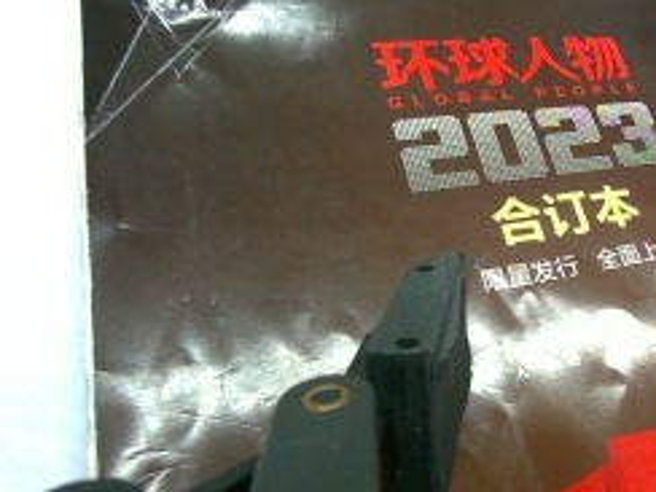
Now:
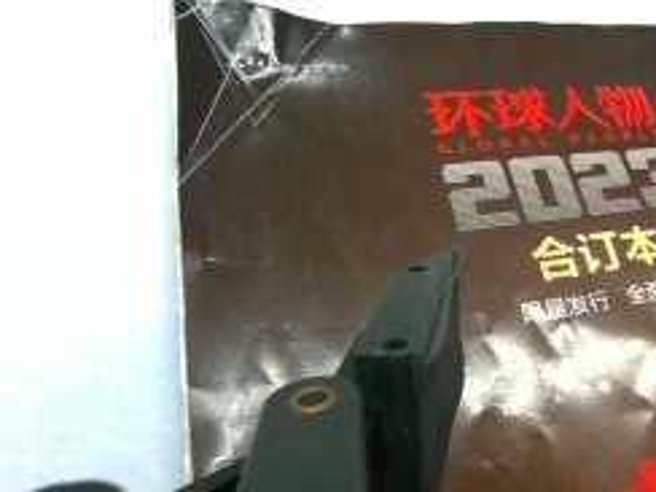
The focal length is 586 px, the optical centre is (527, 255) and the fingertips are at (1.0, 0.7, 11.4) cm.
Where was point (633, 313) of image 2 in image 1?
[604, 279]
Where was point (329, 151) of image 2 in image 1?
[264, 106]
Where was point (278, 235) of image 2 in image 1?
[204, 197]
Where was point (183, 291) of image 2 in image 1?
[90, 262]
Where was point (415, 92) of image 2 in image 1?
[363, 42]
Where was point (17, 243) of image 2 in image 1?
out of view
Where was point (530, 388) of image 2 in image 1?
[491, 362]
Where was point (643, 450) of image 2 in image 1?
[616, 427]
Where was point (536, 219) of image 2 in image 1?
[497, 178]
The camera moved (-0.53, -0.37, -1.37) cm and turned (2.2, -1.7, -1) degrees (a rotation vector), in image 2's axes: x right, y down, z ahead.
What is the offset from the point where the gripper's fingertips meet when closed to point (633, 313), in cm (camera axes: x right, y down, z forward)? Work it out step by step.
In image 1: (604, 279)
Lens distortion: small
With the camera's turn undone = (604, 279) rotated by (-2.2, 1.7, 1) degrees = (621, 303)
Disparity in x = 621 - 633 = -12 px
Pixels from centre = 621 - 527 = 94 px
Depth = (focal length * move right - pixels from centre * move ahead) / disparity = (586 * (-0.53) - 94 * (-1.37)) / (-12) = (-310.58 - (-128.78)) / (-12) = -181.8 / (-12) = 15.2 cm
Right of the camera = (x - centre x) * depth / focal length = (633 - 527) * 15.2 / 586 = 2.7 cm
Down from the camera = (y - centre y) * depth / focal length = (313 - 255) * 15.2 / 586 = 1.5 cm
Offset = (right, down, depth) - fingertips = (2.7, 1.5, 15.2) - (1.0, 0.7, 11.4) = (1.7, 0.8, 3.8) cm
Would the fingertips close on that exact spot? no
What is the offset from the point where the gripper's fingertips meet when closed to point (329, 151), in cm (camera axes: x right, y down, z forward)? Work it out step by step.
In image 1: (264, 106)
Lens distortion: small
With the camera's turn undone = (264, 106) rotated by (-2.2, 1.7, 1) degrees = (289, 127)
Disparity in x = 289 - 329 = -40 px
Pixels from centre = 289 - 527 = -238 px
Depth = (focal length * move right - pixels from centre * move ahead) / disparity = (586 * (-0.53) - (-238) * (-1.37)) / (-40) = (-310.58 - 326.06) / (-40) = -636.64 / (-40) = 15.9 cm
Right of the camera = (x - centre x) * depth / focal length = (329 - 527) * 15.9 / 586 = -5.4 cm
Down from the camera = (y - centre y) * depth / focal length = (151 - 255) * 15.9 / 586 = -2.8 cm
Offset = (right, down, depth) - fingertips = (-5.4, -2.8, 15.9) - (1.0, 0.7, 11.4) = (-6.4, -3.5, 4.5) cm
Would the fingertips close on that exact spot? no
